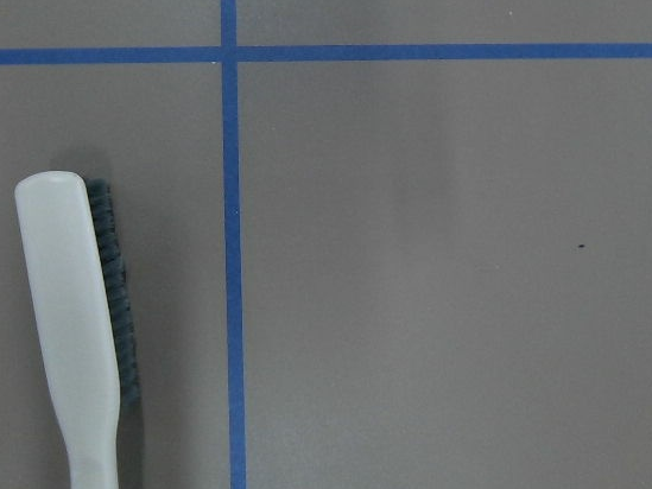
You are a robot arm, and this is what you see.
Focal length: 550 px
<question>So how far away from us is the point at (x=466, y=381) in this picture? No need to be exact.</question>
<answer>Estimated at 14 inches.</answer>
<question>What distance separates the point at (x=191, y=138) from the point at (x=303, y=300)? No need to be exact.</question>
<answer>Straight line: 5 inches.</answer>
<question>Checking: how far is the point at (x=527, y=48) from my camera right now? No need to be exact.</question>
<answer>The point at (x=527, y=48) sits about 15 inches away.</answer>
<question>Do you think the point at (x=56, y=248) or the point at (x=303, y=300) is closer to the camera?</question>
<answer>That's the point at (x=56, y=248).</answer>
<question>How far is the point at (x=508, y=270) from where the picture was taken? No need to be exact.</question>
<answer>It's roughly 14 inches from the lens.</answer>
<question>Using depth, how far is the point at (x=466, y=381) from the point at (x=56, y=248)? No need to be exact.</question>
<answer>They're about 10 inches apart.</answer>
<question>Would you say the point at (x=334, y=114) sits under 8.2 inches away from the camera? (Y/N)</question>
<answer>N</answer>
